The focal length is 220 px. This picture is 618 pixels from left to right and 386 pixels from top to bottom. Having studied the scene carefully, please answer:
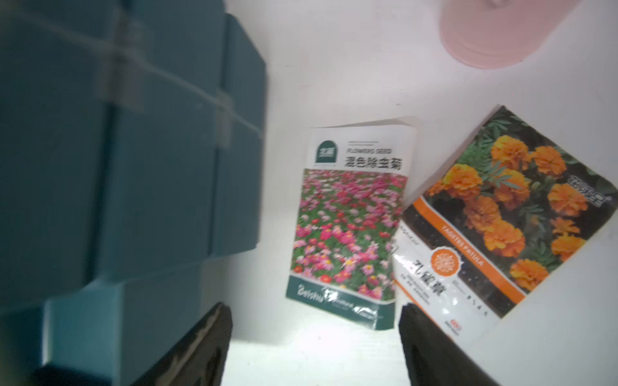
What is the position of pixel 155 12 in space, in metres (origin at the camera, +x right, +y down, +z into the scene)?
(-0.088, -0.096, 0.124)

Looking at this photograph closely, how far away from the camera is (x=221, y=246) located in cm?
17.9

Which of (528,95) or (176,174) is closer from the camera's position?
(176,174)

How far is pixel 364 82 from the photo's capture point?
23.0cm

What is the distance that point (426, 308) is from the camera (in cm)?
19.1

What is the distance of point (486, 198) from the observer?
187 millimetres

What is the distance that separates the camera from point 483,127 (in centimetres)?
19.4

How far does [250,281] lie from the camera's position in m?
0.235

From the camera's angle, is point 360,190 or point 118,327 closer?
point 118,327

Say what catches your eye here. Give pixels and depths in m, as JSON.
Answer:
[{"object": "field packet", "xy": [351, 230], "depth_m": 0.203}, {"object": "marigold packet", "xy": [508, 207], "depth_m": 0.182}]

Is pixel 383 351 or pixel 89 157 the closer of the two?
pixel 89 157

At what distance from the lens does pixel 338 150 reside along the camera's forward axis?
22.3 centimetres

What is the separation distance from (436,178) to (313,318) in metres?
0.173

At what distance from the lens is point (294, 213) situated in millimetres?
232

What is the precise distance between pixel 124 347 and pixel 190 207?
0.249ft

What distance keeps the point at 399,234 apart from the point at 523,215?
9.7 cm

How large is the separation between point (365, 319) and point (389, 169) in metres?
0.126

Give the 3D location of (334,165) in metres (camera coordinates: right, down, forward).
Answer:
(0.027, -0.026, 0.222)
